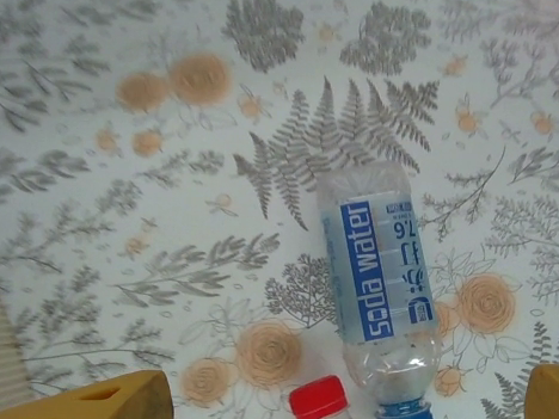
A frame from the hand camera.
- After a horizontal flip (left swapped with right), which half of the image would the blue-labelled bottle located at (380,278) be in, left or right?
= left
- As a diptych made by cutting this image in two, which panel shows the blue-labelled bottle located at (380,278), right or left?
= right
